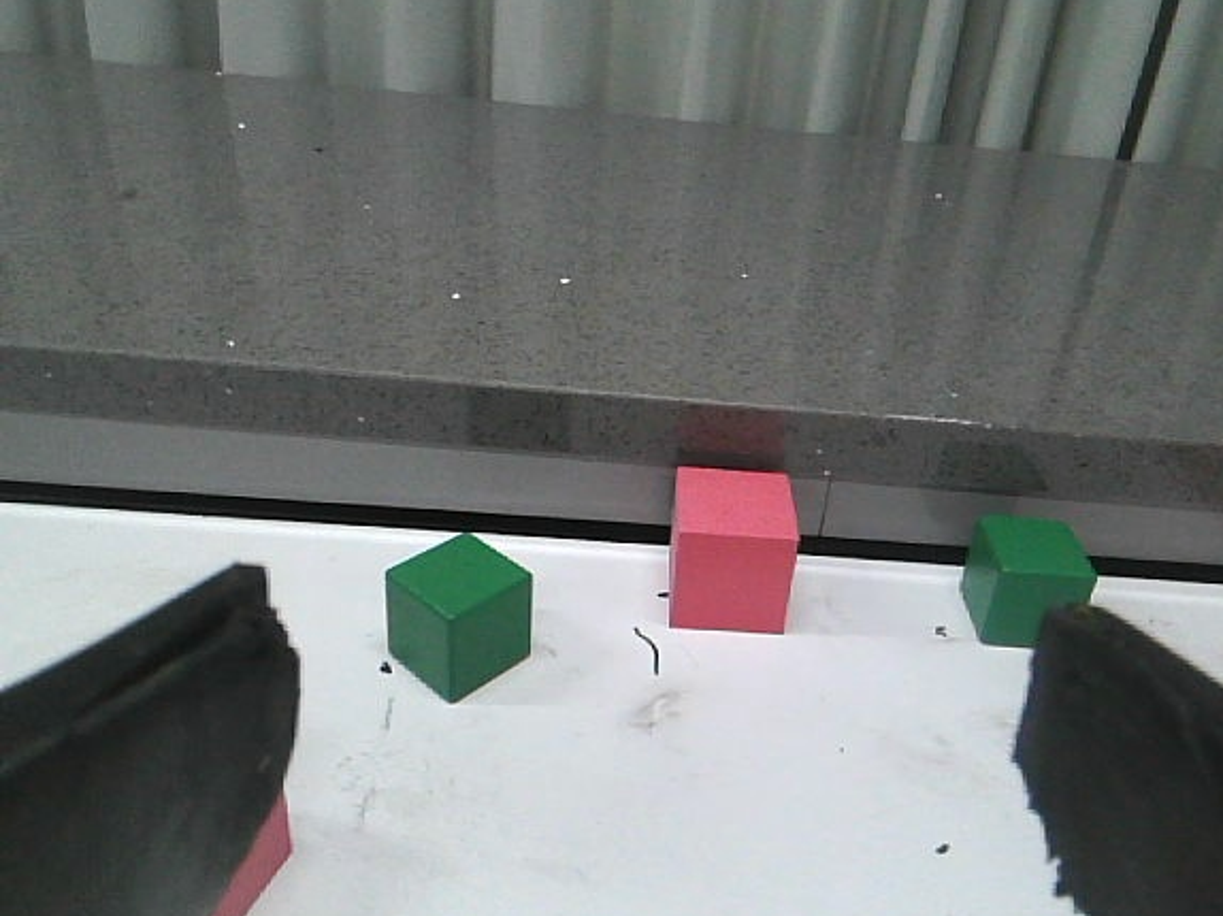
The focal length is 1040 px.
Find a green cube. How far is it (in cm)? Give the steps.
Position in the image: (457, 595)
Edge pixels: (393, 653), (526, 571)
Size in the image = √((526 − 393)² + (653 − 571)²) = 156 px
Real size ≈ 7.3 cm
Distance = focal length × real size ÷ size in the image = 1040 × 7.3 ÷ 156 = 48.7 cm
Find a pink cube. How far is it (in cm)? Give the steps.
Position in the image: (736, 531)
Edge pixels: (729, 630), (739, 470)
Size in the image = √((739 − 729)² + (630 − 470)²) = 160 px
Real size ≈ 8.1 cm
Distance = focal length × real size ÷ size in the image = 1040 × 8.1 ÷ 160 = 52.6 cm
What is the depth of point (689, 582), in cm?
51.1
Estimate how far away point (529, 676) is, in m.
0.487
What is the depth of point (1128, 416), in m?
0.573
